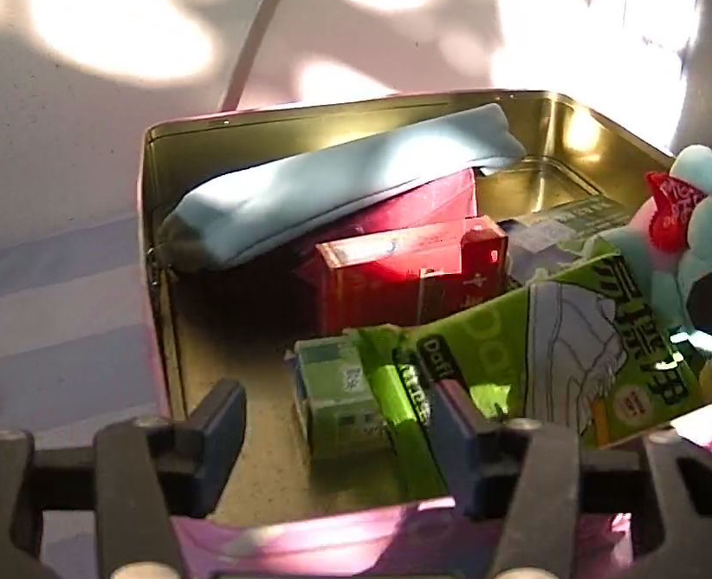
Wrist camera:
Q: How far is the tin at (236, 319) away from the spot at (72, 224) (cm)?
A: 17.5 cm
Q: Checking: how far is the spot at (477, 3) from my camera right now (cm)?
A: 49.7 cm
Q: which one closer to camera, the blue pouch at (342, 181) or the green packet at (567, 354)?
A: The green packet
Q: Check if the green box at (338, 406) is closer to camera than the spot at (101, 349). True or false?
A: True
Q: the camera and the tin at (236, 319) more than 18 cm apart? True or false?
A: True
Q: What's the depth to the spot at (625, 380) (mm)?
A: 233 mm
